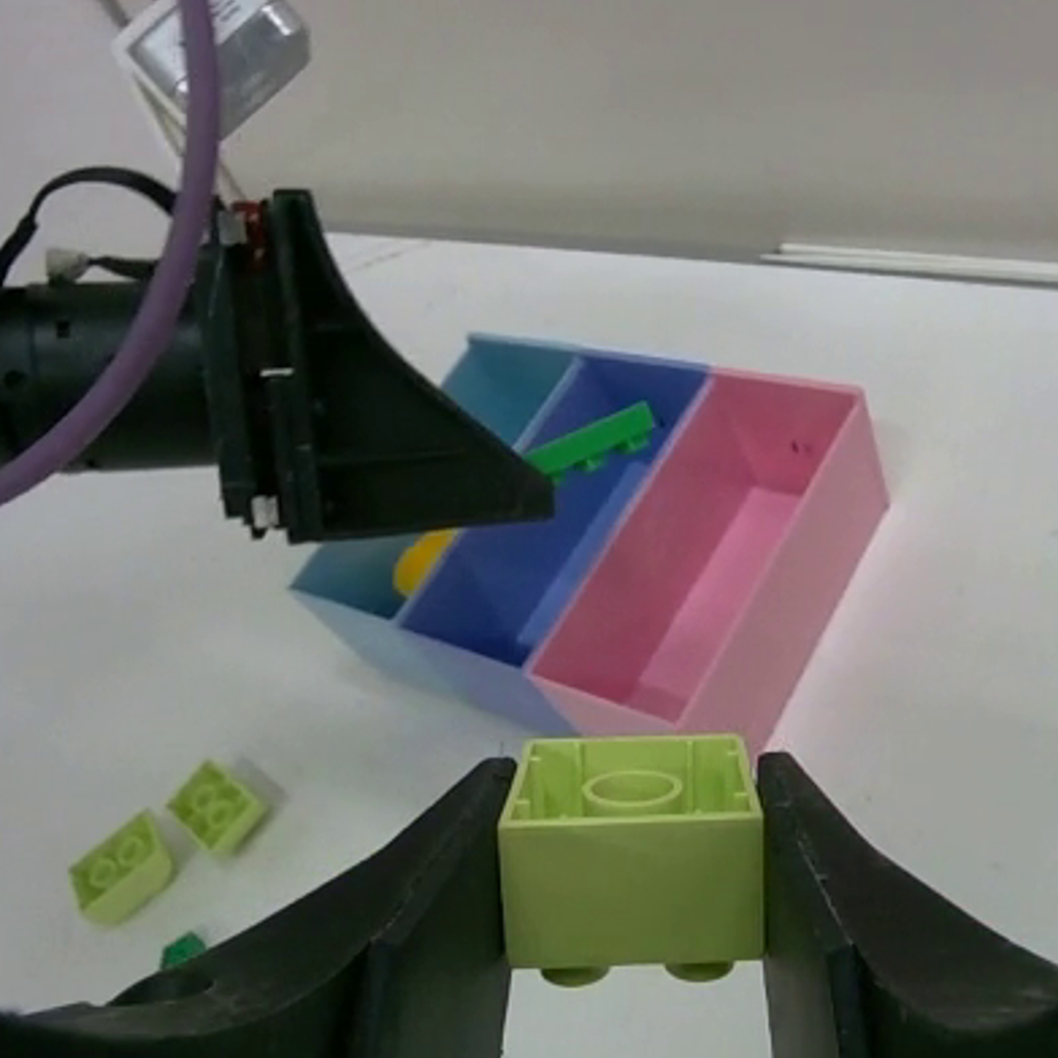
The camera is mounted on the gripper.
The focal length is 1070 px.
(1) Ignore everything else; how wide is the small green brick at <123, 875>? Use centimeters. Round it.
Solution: 5 cm wide.
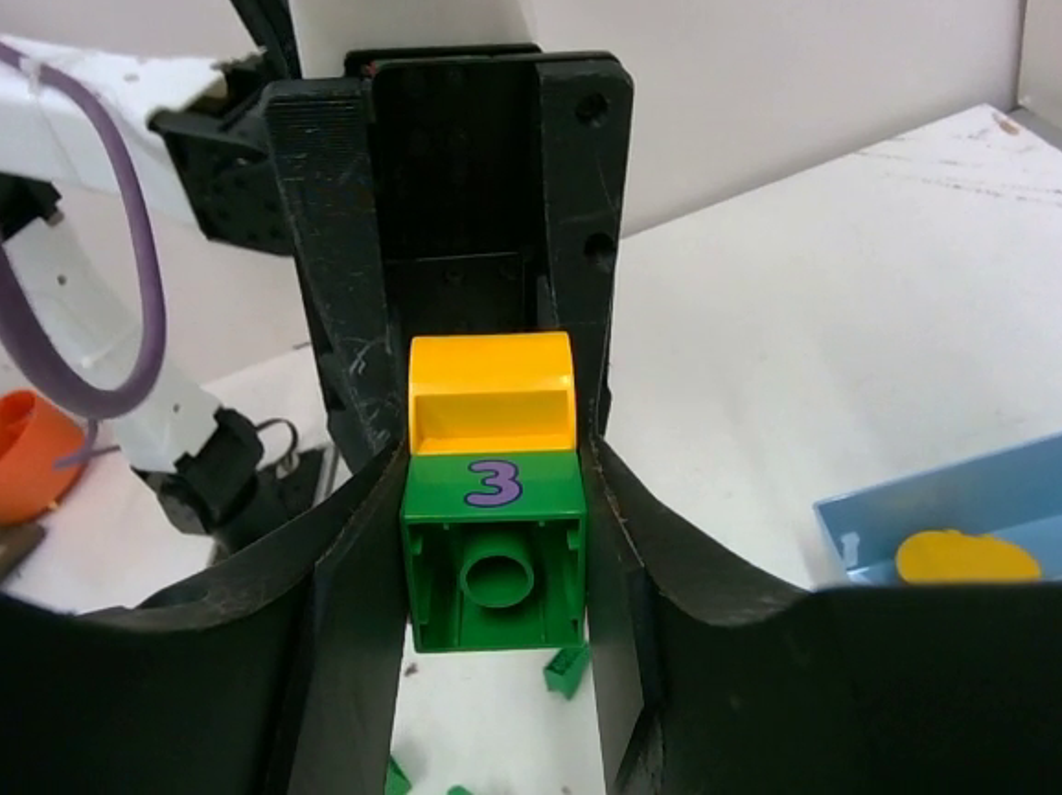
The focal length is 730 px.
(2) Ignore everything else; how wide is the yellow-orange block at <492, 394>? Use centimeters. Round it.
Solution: 3 cm wide.
